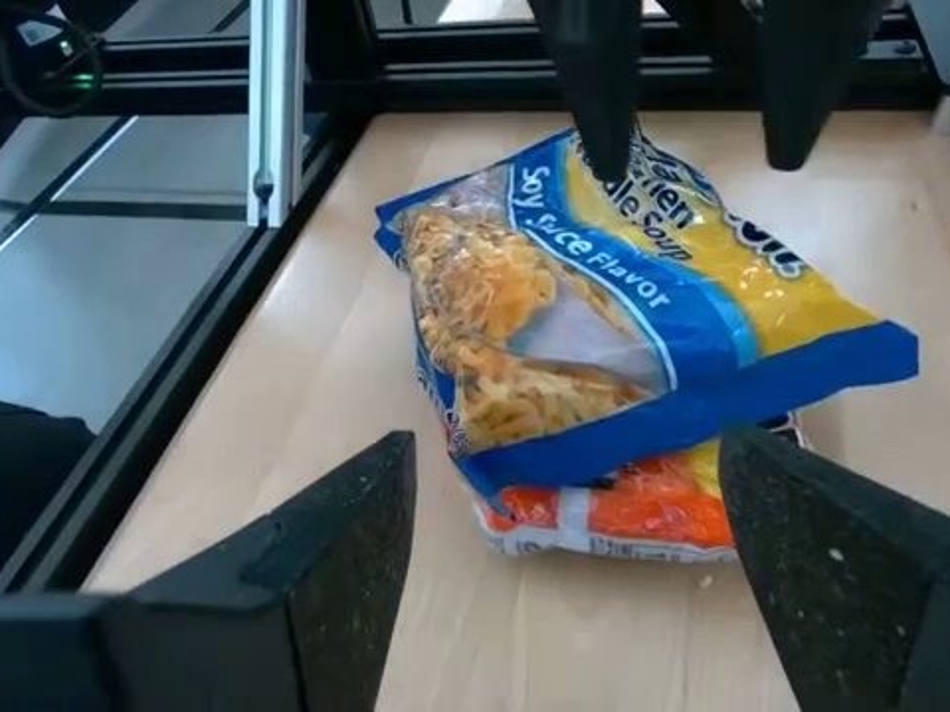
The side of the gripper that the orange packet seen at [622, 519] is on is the right.
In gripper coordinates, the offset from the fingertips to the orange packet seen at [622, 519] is 1.8 cm to the right, 3.5 cm down and 3.5 cm forward.
